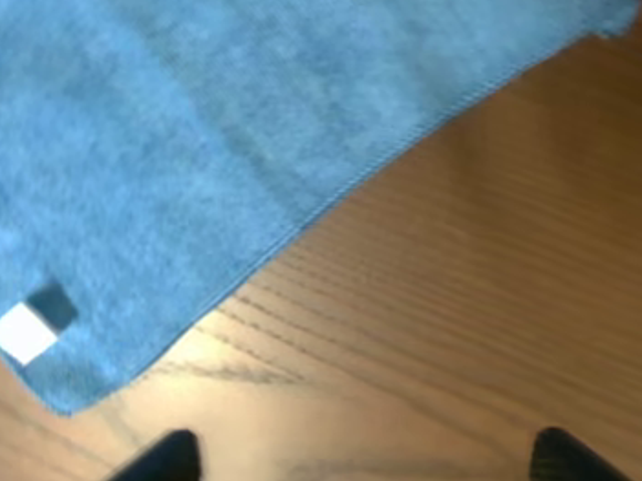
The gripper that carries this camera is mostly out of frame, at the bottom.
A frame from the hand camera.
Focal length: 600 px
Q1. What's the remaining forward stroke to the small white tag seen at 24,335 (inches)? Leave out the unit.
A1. 6

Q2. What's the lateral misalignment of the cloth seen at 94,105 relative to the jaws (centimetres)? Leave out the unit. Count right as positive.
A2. -10

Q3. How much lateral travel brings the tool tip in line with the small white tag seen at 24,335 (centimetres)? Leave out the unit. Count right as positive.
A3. -15

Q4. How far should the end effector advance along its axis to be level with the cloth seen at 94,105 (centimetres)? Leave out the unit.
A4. 16

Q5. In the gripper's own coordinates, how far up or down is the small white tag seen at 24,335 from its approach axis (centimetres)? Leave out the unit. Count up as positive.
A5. -6

